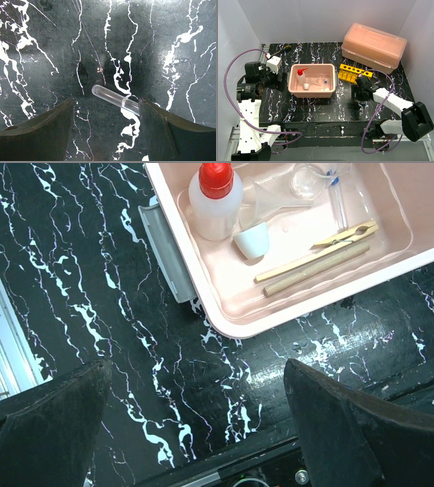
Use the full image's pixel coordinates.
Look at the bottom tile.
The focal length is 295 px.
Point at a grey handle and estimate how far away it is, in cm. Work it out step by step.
Pixel: (166, 254)
Edges: (147, 206), (187, 300)
Size in pixels = √((187 − 147)² + (300 − 206)²) = 102 px
Actual size ≈ 10.2 cm
Distance from the camera = focal length × actual size / size in pixels = 295 × 10.2 / 102 = 29.5 cm
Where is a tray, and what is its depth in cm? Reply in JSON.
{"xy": [325, 298], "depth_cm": 26.2}
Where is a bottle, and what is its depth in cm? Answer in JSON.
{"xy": [214, 199], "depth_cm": 30.0}
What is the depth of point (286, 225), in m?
0.41
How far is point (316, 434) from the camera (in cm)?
10.9
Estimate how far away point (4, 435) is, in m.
0.07
